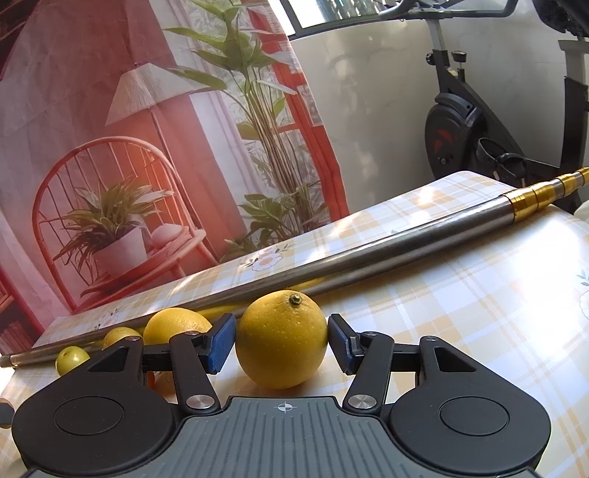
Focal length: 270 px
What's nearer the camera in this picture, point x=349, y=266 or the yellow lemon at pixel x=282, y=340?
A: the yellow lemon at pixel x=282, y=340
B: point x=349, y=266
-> A
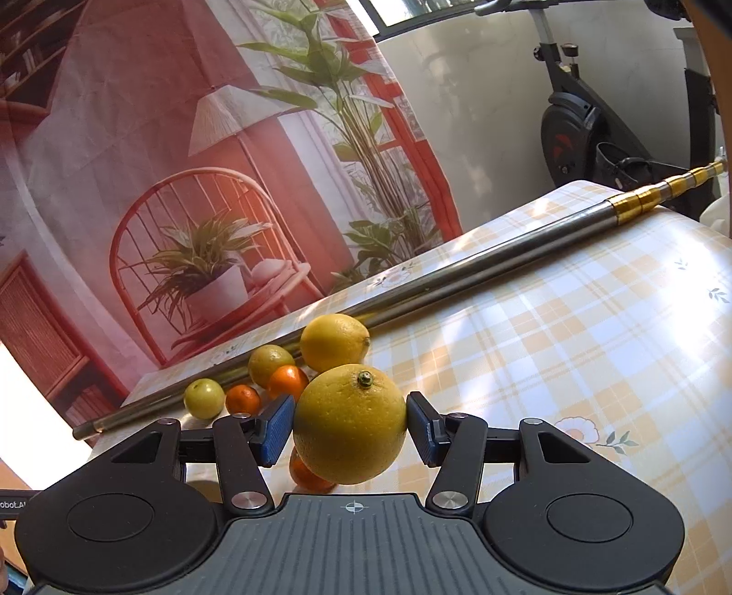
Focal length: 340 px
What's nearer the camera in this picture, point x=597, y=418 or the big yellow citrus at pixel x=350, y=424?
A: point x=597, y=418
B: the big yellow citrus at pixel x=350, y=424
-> B
